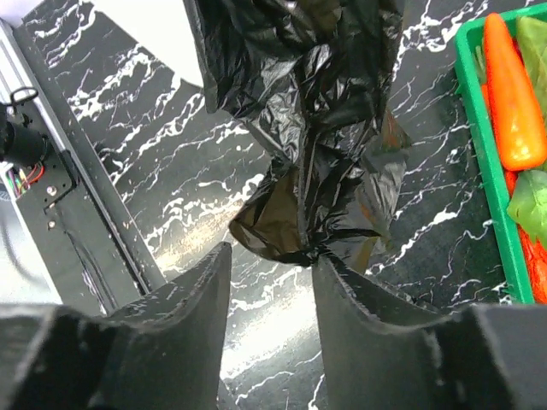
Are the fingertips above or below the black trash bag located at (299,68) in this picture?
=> Below
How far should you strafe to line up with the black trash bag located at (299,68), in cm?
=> right by 1.1
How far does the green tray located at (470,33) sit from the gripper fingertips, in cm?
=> 39.6
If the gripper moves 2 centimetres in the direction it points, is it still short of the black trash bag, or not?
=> Yes
